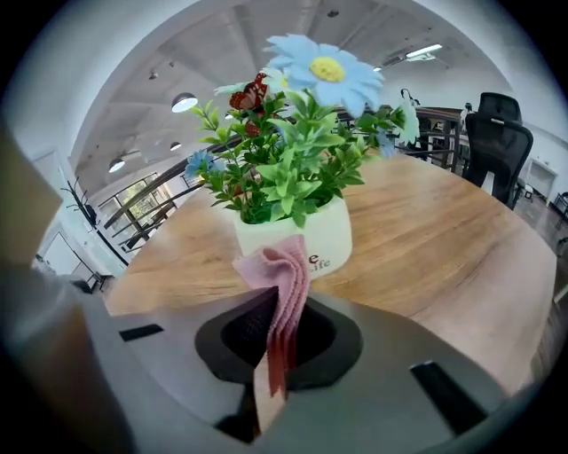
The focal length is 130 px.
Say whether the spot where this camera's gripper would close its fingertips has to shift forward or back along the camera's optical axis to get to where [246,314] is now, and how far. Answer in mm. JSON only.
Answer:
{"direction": "back", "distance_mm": 43}

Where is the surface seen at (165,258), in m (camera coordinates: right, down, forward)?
(-0.258, 0.076, 0.228)

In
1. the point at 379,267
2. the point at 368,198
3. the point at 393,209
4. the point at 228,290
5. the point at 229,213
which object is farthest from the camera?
the point at 229,213

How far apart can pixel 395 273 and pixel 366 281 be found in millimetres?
32

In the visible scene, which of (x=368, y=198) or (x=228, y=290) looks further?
(x=368, y=198)

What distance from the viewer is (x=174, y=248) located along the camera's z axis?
24.9 centimetres

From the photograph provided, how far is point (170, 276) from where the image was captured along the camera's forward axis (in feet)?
0.600

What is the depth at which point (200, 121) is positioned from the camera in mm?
3776

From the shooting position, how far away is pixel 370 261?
12.8 centimetres

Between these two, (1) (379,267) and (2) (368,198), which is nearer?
(1) (379,267)

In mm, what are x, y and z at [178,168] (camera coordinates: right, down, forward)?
(-796, -407, 813)

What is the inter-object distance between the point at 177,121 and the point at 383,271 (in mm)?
6218

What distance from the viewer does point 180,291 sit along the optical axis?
0.154 meters

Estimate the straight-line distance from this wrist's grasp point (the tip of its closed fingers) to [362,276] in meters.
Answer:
0.085

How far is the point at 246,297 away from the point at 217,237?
0.186m

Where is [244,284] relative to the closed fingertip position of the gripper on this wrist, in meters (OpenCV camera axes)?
(-0.041, 0.019, 0.039)

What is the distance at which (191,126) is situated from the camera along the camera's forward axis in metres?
3.771

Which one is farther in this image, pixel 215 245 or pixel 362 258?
pixel 215 245

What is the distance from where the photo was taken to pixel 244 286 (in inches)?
5.63

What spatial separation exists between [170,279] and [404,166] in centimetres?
59.9

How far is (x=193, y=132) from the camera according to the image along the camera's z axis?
4001 millimetres

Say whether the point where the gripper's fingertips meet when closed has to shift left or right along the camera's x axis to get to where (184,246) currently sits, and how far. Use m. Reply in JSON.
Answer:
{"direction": "left", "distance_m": 0.210}

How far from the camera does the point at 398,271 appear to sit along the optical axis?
4.22 inches

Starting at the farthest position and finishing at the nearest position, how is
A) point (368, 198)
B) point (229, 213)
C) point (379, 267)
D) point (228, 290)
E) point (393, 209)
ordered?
point (229, 213), point (368, 198), point (393, 209), point (228, 290), point (379, 267)

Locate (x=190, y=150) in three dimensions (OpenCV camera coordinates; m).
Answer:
(-3.953, -3.046, 4.524)

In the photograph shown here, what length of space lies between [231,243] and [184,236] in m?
0.170

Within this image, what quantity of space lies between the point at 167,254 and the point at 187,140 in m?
6.290
